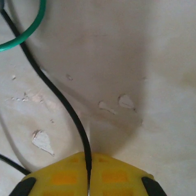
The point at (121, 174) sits 71 millimeters from the camera.
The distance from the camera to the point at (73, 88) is 85 millimeters.
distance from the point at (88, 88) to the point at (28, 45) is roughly 40 millimeters
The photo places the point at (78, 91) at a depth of 85 millimeters.
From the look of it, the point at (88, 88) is 83 millimeters from the camera.
